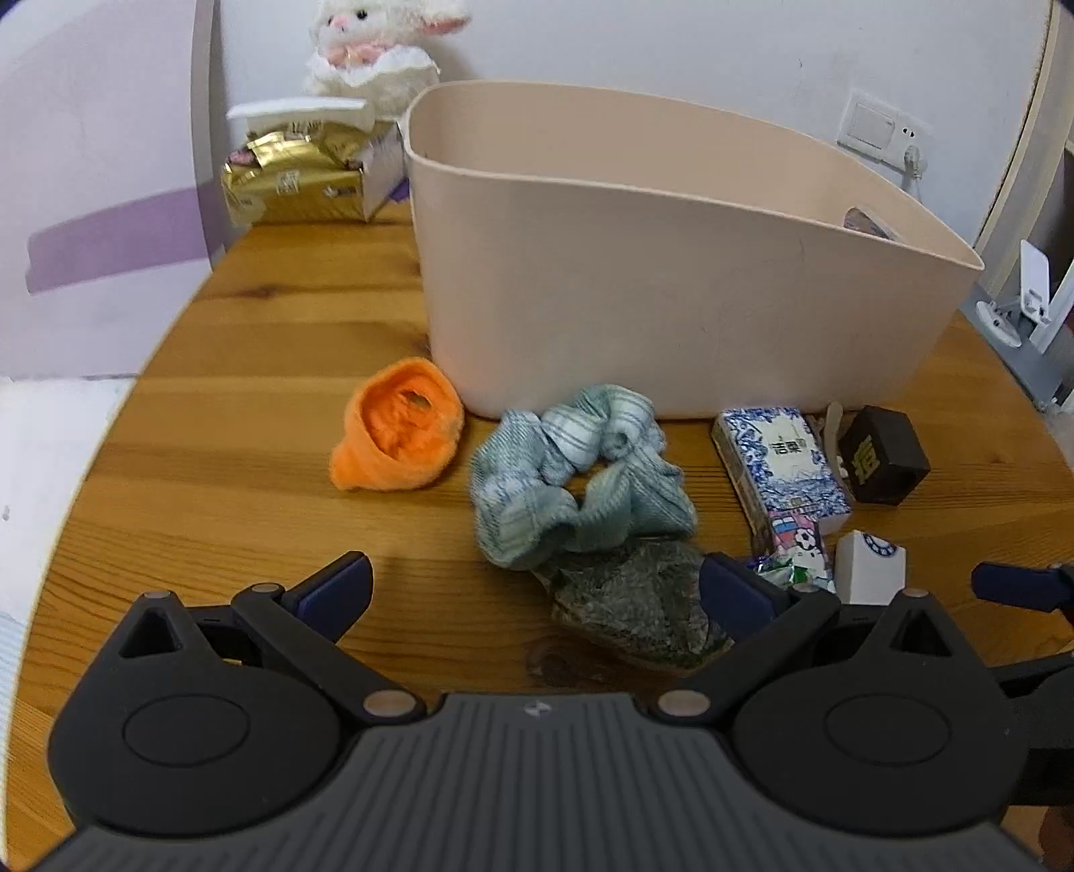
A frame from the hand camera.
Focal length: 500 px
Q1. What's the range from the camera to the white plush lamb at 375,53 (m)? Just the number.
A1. 0.340

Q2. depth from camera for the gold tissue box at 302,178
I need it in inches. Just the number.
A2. 12.8

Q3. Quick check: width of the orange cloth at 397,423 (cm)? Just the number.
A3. 4.8

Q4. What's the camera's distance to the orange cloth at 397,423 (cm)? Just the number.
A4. 20.2

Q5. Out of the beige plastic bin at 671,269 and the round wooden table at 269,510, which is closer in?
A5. beige plastic bin

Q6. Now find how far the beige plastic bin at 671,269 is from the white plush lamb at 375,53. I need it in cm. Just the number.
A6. 39.7

